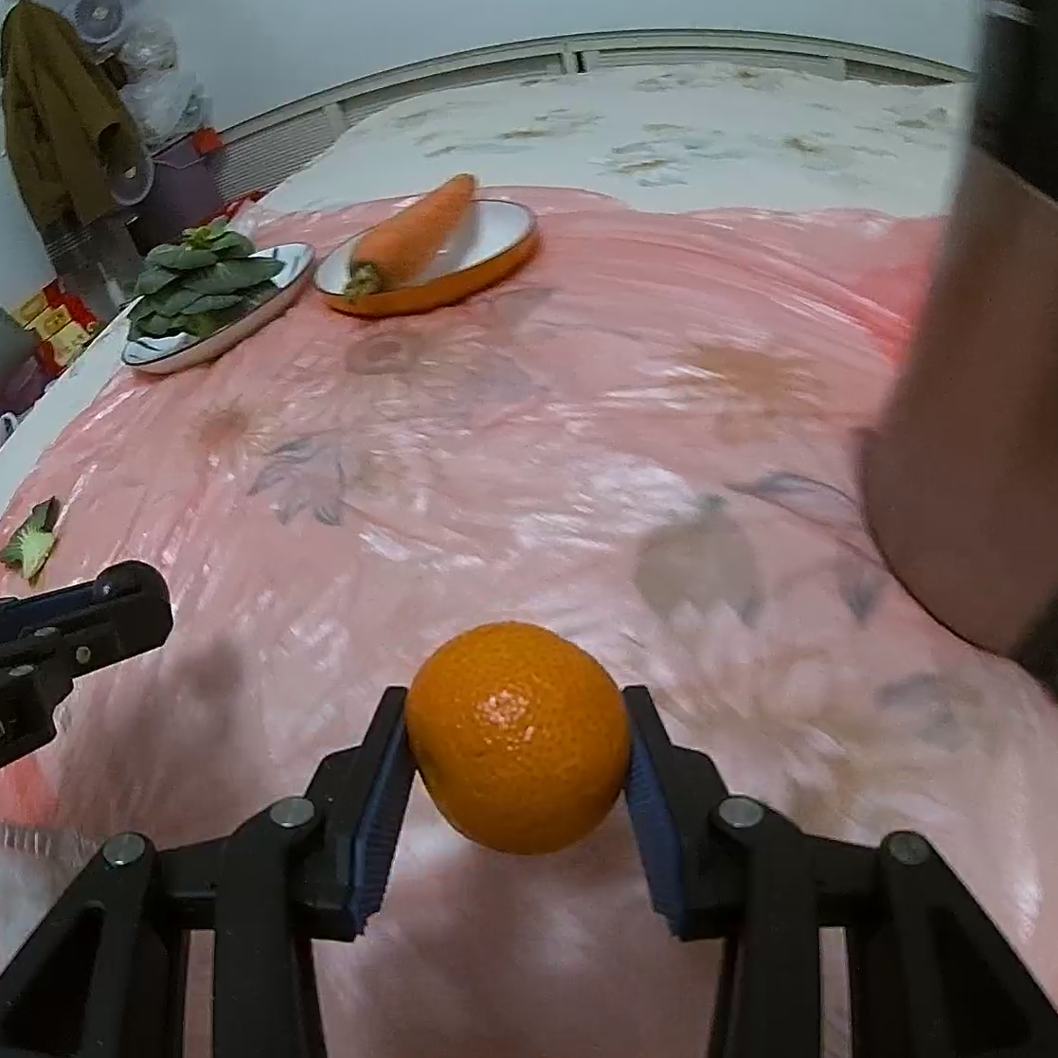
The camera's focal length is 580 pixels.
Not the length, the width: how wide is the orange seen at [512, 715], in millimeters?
38 mm.
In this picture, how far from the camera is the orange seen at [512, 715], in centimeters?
9.0 cm.
